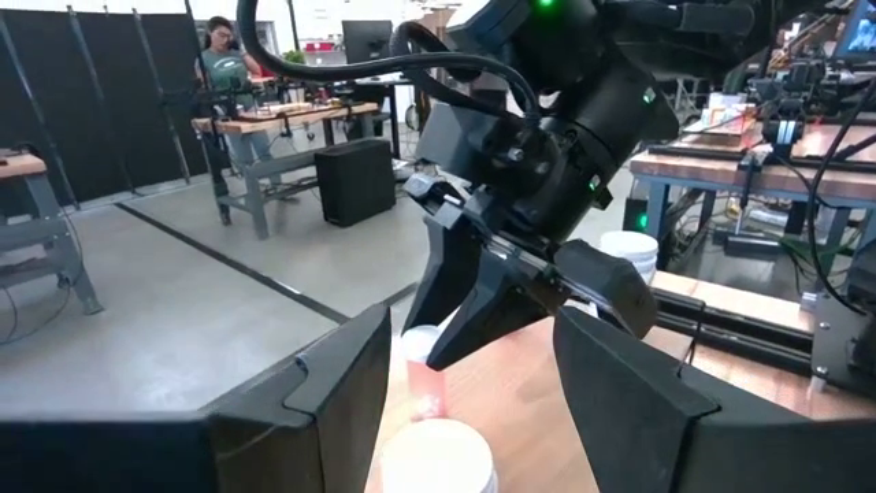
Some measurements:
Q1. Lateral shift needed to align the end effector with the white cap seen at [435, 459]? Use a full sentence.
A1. The sideways correction needed to align the end effector with the white cap seen at [435, 459] is 1.2 cm left.

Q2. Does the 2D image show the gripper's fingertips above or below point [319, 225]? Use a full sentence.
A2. The gripper's fingertips appear below point [319, 225] in the 2D image.

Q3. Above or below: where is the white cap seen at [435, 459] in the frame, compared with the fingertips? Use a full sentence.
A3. In the frame, the white cap seen at [435, 459] is below the fingertips.

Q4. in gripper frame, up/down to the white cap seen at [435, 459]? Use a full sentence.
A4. Looking through the wrist camera, the vertical separation between the gripper's forward line and the white cap seen at [435, 459] is 6.6 cm down.

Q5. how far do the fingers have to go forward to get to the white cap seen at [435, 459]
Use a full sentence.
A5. Measured along the approach axis, the fingertips are short of the white cap seen at [435, 459] by 2.3 cm.

